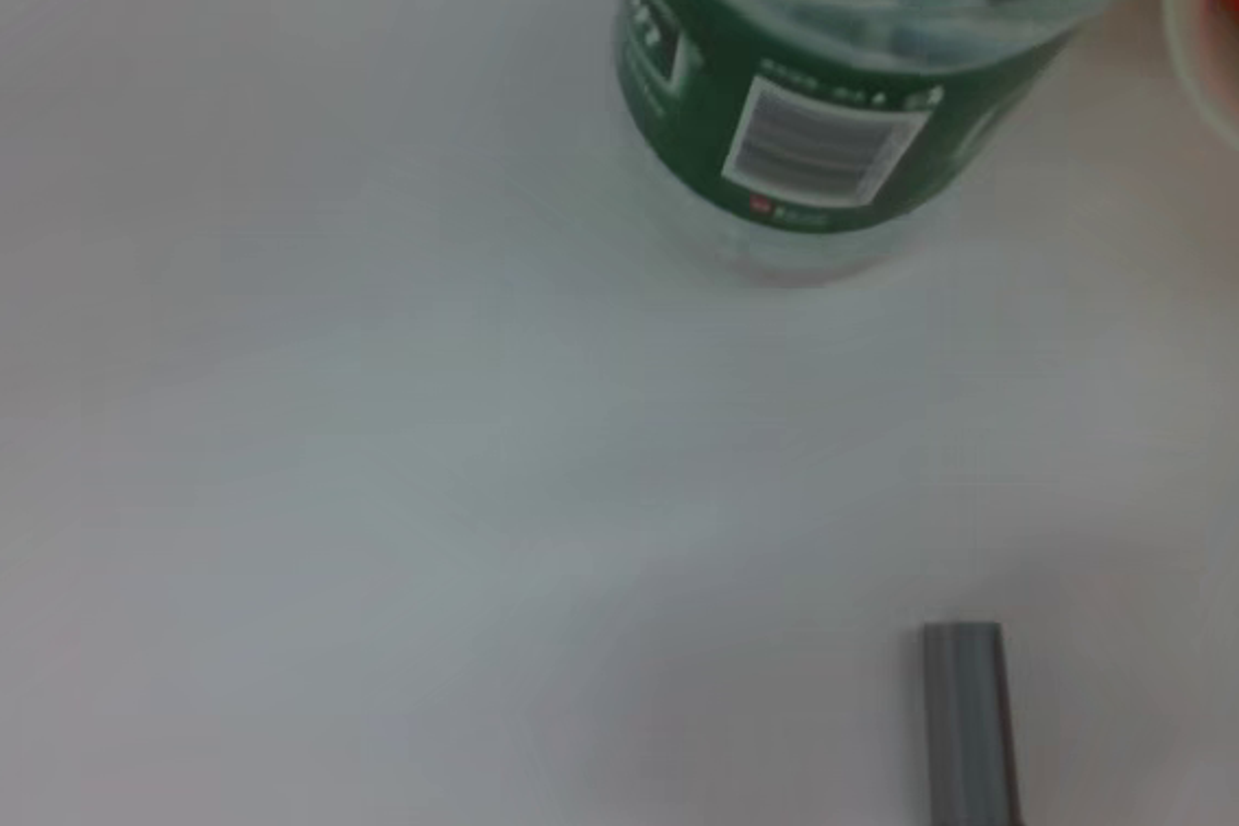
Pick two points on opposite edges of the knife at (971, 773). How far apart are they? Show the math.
Physical size ≈ 1.2 cm
Endpoints: (930, 775), (1015, 772)
Size in the image = √((1015 − 930)² + (775 − 772)²) = 85 px
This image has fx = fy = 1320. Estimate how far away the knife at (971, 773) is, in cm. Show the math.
Distance from the camera = focal length × physical size / size in the image = 1320 × 1.2 / 85 = 18.6 cm
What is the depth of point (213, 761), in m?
0.199
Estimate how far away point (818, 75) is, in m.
0.149
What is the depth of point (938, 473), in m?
0.217
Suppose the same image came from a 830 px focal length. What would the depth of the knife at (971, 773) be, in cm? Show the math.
Distance from the camera = focal length × physical size / size in the image = 830 × 1.2 / 85 = 11.7 cm
